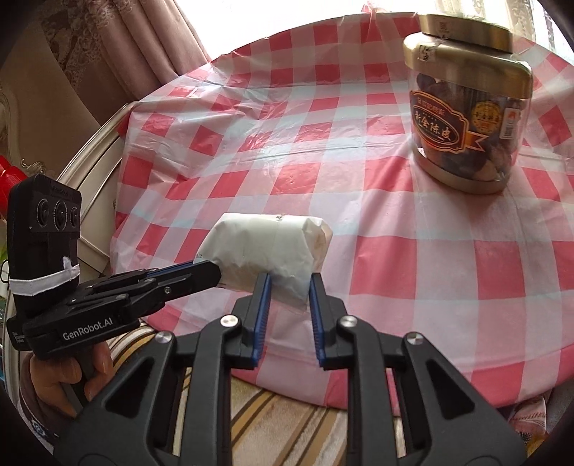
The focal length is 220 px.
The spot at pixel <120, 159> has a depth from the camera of 14.9 inches.
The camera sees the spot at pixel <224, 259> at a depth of 5.6 inches.
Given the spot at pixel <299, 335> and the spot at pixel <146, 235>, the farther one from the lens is the spot at pixel <146, 235>.
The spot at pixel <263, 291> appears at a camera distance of 4.0 inches.
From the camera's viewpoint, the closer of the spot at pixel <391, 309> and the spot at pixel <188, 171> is the spot at pixel <391, 309>.
